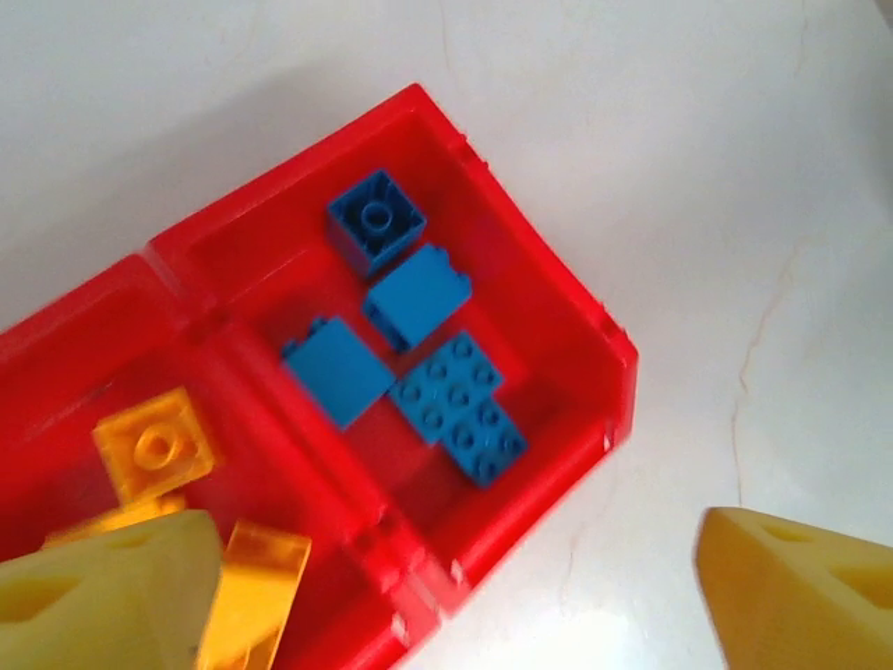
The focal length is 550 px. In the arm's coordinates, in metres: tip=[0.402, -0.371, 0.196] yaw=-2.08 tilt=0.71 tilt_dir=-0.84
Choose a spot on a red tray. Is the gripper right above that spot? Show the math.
Red tray: at (558, 476)
Where the gripper would land: (380, 499)
Gap right in the picture ~ 0.083 m
Gap up in the picture ~ 0.004 m
Picture right, in the arm's axes = (cos(yaw), sin(yaw)) = (cos(-2.08), sin(-2.08)) = (-0.487, -0.873)
Picture up, in the arm's axes = (-sin(yaw), cos(yaw)) = (0.873, -0.487)
Move = gap right * picture right + gap up * picture up = 0.083 * (-0.487, -0.873) + 0.004 * (0.873, -0.487) = (-0.037, -0.074) m
Target = tip + move = (0.402, -0.371) + (-0.037, -0.074) = (0.365, -0.445) m
Distance to move = sqrt((-0.037)**2 + (-0.074)**2) = 0.083 m
Lined up (within 0.02 m)? 0.083 >= 0.02, so no
